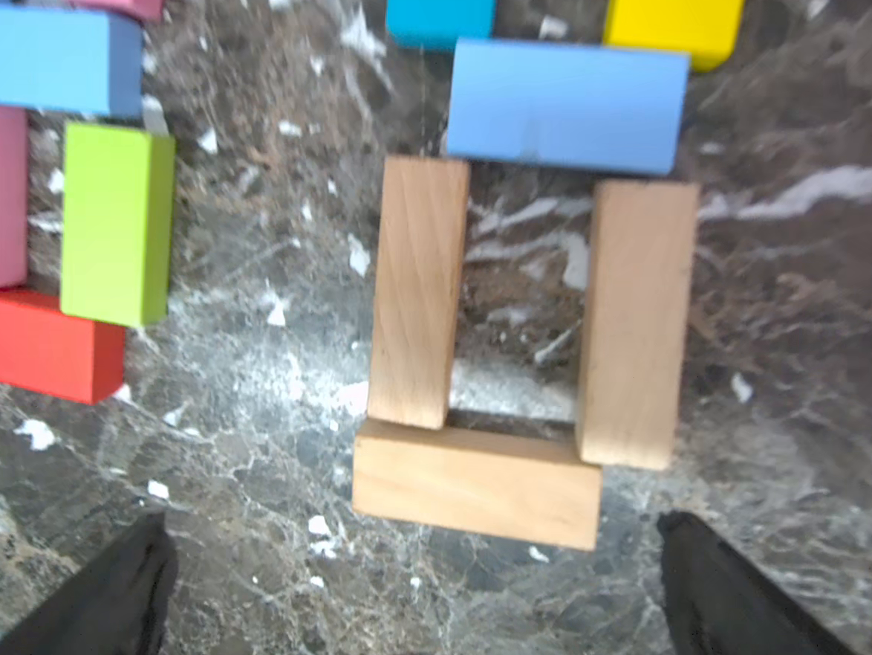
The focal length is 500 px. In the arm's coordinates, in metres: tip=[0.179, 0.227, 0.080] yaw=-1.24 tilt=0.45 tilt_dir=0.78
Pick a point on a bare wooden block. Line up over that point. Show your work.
Bare wooden block: at (455, 478)
Spot straight below the gripper: (462, 407)
Gap right in the picture ~ 0.000 m
Gap up in the picture ~ -0.015 m
Picture right, in the arm's axes = (cos(yaw), sin(yaw)) = (cos(-1.24), sin(-1.24)) = (0.325, -0.946)
Picture up, in the arm's axes = (-sin(yaw), cos(yaw)) = (0.946, 0.325)
Move = gap right * picture right + gap up * picture up = 0.000 * (0.325, -0.946) + (-0.015) * (0.946, 0.325) = (-0.014, -0.005) m
New position = tip + move = (0.179, 0.227) + (-0.014, -0.005) = (0.165, 0.222) m
Distance to move = sqrt((-0.014)**2 + (-0.005)**2) = 0.015 m
Lined up before the move (within 0.02 m)? 0.015 < 0.02, so yes
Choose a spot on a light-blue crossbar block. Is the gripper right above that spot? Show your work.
Light-blue crossbar block: at (545, 103)
Spot straight below the gripper: (462, 407)
Gap right in the picture ~ 0.024 m
Gap up in the picture ~ 0.087 m
Picture right, in the arm's axes = (cos(yaw), sin(yaw)) = (cos(-1.24), sin(-1.24)) = (0.325, -0.946)
Picture up, in the arm's axes = (-sin(yaw), cos(yaw)) = (0.946, 0.325)
Move = gap right * picture right + gap up * picture up = 0.024 * (0.325, -0.946) + 0.087 * (0.946, 0.325) = (0.090, 0.006) m
New position = tip + move = (0.179, 0.227) + (0.090, 0.006) = (0.269, 0.233) m
Distance to move = sqrt(0.090**2 + 0.006**2) = 0.090 m
Lined up (within 0.02 m)? 0.090 >= 0.02, so no
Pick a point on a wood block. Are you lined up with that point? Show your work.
Wood block: at (644, 215)
Spot straight below the gripper: (462, 407)
Gap right in the picture ~ 0.050 m
Gap up in the picture ~ 0.059 m
Picture right, in the arm's axes = (cos(yaw), sin(yaw)) = (cos(-1.24), sin(-1.24)) = (0.325, -0.946)
Picture up, in the arm's axes = (-sin(yaw), cos(yaw)) = (0.946, 0.325)
Move = gap right * picture right + gap up * picture up = 0.050 * (0.325, -0.946) + 0.059 * (0.946, 0.325) = (0.072, -0.028) m
New position = tip + move = (0.179, 0.227) + (0.072, -0.028) = (0.251, 0.199) m
Distance to move = sqrt(0.072**2 + (-0.028)**2) = 0.077 m
Lined up (within 0.02 m)? 0.077 >= 0.02, so no
